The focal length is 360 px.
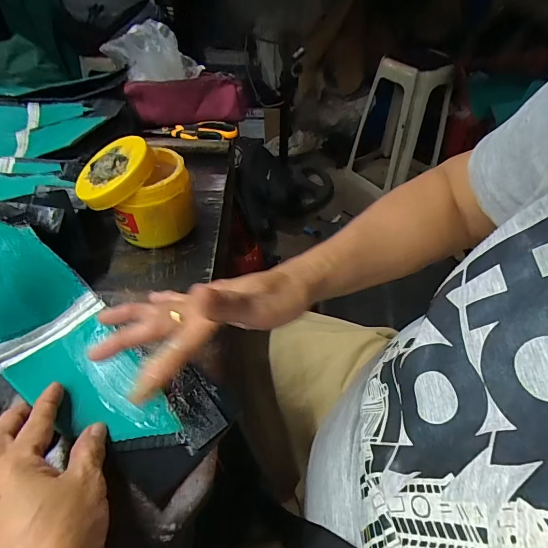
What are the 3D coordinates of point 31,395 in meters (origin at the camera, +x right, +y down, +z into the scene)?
(-0.189, 0.094, 0.282)

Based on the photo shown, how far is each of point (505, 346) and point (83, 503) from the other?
0.762 ft

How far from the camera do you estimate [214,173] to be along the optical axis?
0.552m

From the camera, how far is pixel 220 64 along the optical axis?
2.247 metres

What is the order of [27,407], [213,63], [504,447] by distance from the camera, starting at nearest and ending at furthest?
[504,447] < [27,407] < [213,63]

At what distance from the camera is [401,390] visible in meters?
0.224

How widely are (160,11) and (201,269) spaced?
1.980 metres

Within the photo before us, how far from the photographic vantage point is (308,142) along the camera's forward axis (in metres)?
1.985

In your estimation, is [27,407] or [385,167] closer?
[27,407]

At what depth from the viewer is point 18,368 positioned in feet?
0.968

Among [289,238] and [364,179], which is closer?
[289,238]

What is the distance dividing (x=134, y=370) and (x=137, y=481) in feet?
0.277

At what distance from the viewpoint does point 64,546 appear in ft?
0.572

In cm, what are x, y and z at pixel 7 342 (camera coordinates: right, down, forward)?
(-22.3, 5.7, 30.3)

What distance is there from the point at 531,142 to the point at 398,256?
125 mm

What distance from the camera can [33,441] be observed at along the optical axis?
0.224 metres

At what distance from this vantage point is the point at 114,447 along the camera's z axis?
26.4cm

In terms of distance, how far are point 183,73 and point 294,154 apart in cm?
138.5

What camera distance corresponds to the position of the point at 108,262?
419mm

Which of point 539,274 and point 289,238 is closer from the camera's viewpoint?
point 539,274

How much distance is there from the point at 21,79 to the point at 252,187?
145.7cm

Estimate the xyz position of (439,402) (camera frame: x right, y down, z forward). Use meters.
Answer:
(0.089, 0.069, 0.195)

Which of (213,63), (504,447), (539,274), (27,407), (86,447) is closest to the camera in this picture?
(504,447)
